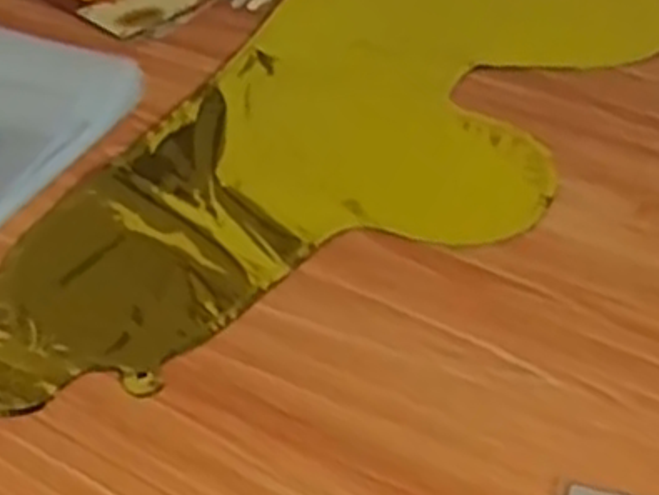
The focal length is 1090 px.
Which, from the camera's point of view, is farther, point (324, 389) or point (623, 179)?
point (623, 179)

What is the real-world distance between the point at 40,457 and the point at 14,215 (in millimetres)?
139

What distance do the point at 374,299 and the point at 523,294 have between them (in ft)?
0.199

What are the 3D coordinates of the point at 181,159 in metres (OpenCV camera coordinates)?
(-0.071, -0.042, 0.515)

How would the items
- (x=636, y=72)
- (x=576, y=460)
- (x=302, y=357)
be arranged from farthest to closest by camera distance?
(x=636, y=72), (x=302, y=357), (x=576, y=460)

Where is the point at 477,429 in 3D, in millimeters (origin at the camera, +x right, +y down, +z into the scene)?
(54, 66, 395)

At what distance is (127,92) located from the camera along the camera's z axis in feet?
1.778

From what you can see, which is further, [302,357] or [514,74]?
[514,74]

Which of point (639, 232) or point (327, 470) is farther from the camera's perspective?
point (639, 232)

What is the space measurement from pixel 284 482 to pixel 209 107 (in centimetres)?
23.7

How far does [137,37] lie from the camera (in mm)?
599

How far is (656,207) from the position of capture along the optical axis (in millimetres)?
479

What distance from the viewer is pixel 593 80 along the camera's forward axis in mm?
558

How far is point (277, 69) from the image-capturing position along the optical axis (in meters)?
0.570

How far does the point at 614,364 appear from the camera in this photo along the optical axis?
0.415m

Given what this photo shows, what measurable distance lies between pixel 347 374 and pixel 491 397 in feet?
0.179

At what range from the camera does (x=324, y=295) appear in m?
0.449

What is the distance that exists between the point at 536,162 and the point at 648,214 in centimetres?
5.6

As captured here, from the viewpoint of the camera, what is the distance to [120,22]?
60.9 centimetres

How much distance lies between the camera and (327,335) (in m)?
0.432

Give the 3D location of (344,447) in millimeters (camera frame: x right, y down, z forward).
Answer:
(5, 72, 391)

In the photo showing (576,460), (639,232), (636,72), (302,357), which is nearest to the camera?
(576,460)

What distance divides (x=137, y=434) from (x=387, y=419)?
0.093 meters
